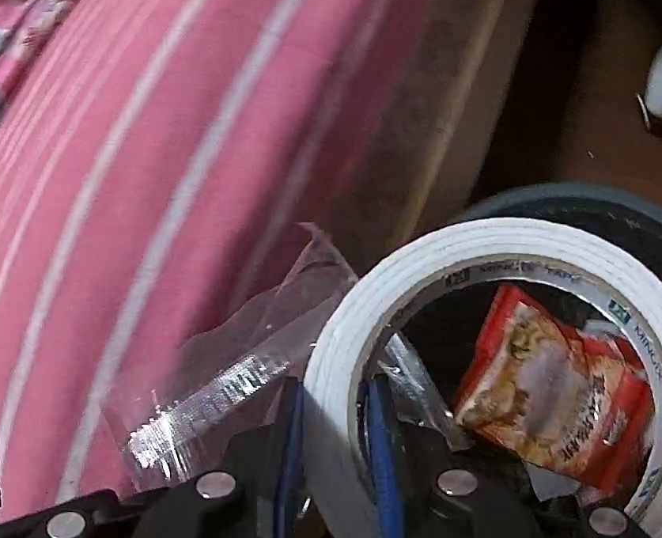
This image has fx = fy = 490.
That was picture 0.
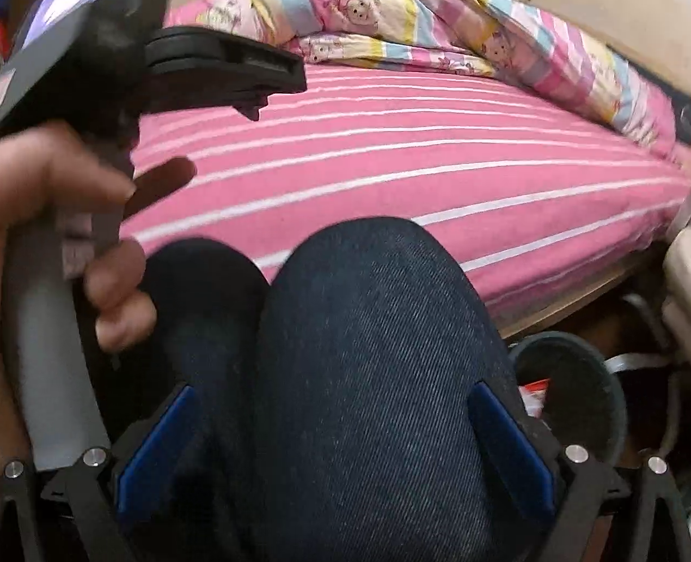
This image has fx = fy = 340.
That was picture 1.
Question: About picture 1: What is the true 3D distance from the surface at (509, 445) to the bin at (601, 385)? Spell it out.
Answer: five hundred eighty-eight millimetres

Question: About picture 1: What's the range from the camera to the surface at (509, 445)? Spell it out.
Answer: seventy-seven millimetres

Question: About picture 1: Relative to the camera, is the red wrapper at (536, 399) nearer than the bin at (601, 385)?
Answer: no

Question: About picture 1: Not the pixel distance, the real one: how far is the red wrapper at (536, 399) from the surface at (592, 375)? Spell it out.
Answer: one hundred twenty-four millimetres

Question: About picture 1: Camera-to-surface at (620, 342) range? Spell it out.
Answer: eight hundred twenty-six millimetres

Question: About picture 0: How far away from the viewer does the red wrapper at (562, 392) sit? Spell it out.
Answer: four hundred eight millimetres

